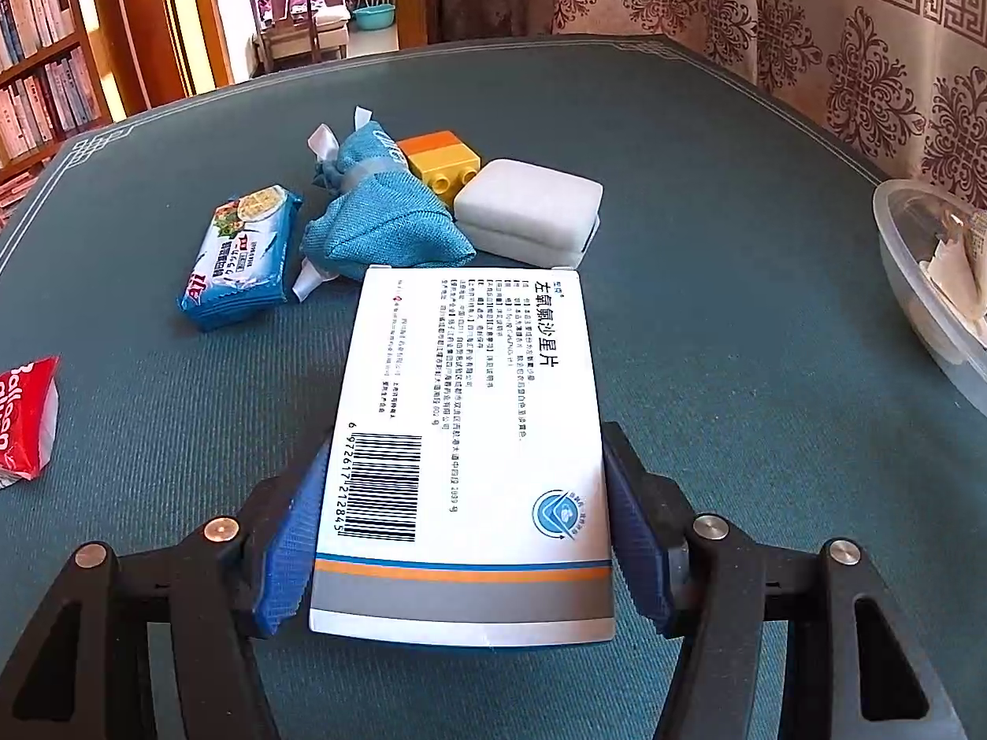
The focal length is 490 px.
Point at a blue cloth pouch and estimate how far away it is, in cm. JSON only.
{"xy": [380, 218], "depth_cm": 19.0}
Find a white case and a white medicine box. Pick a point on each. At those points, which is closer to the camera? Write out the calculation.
White case: pixel (530, 214), depth ≈ 20.5 cm
White medicine box: pixel (467, 431), depth ≈ 11.0 cm
Comparison: 11.0 < 20.5
Answer: white medicine box
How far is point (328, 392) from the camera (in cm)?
17.4
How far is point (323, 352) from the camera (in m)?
0.188
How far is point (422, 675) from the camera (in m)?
0.105
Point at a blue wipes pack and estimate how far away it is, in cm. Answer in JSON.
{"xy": [243, 257], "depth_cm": 19.8}
